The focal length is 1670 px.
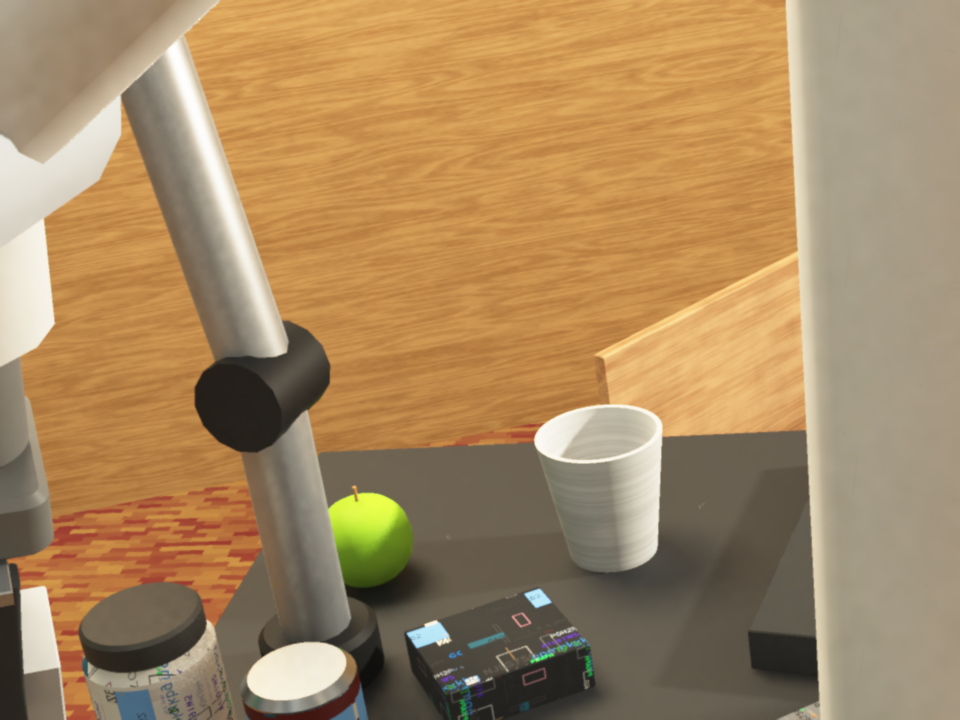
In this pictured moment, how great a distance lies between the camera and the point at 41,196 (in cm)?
51.0

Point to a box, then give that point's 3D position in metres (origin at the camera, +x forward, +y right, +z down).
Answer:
(500,658), at (0.925, 0.011, 0.165)

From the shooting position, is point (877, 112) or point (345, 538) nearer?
point (877, 112)

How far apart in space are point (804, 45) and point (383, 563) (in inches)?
26.24

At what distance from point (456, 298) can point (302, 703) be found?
2.419 meters

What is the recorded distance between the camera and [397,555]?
1.053m

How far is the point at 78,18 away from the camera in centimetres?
45.4

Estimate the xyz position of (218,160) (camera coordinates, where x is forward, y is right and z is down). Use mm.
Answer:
(864, -135, -103)

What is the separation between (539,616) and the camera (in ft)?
3.145

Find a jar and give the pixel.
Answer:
(154,657)

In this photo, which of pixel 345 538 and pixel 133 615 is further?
pixel 345 538

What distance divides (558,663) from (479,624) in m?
0.060

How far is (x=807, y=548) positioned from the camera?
0.989 meters

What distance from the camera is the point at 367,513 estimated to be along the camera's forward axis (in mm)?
1051

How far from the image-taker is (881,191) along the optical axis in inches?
16.91

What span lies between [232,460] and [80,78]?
108.76 inches

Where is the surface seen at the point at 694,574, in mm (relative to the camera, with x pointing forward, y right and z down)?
(1030, 132, 132)

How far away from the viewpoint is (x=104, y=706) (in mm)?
782

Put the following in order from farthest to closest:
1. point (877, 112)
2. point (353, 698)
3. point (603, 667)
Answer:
point (603, 667) > point (353, 698) > point (877, 112)
